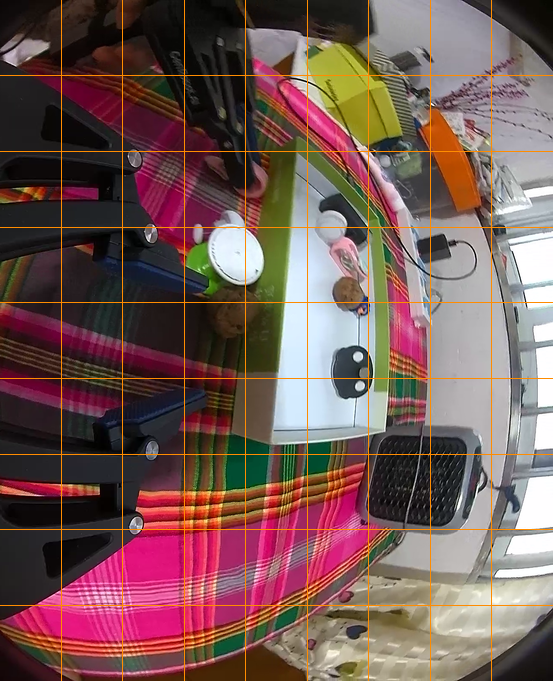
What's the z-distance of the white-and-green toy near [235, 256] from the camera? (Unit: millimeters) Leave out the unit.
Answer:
128
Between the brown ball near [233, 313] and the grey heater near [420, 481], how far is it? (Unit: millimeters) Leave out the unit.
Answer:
236
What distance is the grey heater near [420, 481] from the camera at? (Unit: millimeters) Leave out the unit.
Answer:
197
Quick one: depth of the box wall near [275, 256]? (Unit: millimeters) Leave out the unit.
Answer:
157
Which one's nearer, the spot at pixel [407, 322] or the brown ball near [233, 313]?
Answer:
brown ball near [233, 313]
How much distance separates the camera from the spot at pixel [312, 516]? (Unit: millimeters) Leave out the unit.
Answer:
191
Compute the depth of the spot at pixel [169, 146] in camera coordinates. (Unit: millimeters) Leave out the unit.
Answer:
136
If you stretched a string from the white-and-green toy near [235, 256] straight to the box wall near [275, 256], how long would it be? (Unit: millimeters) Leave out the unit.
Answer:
37
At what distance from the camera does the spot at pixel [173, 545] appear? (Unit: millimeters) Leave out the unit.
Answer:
111
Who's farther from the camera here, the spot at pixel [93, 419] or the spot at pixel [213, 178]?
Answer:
spot at pixel [213, 178]
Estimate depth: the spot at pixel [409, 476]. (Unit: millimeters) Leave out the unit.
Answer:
208
